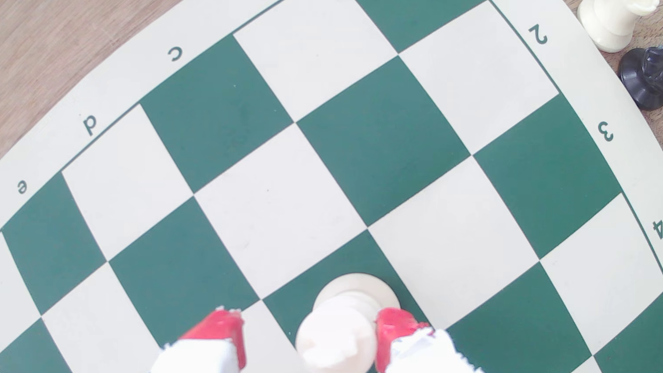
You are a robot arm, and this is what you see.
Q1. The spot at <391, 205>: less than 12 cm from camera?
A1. Nope.

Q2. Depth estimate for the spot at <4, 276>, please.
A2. 16.5 cm.

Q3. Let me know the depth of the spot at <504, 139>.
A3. 15.3 cm.

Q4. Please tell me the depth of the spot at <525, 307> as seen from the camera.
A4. 14.8 cm.

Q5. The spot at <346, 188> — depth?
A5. 15.6 cm.

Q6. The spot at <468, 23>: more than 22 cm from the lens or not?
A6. Nope.

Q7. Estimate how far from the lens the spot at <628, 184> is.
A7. 14.8 cm.

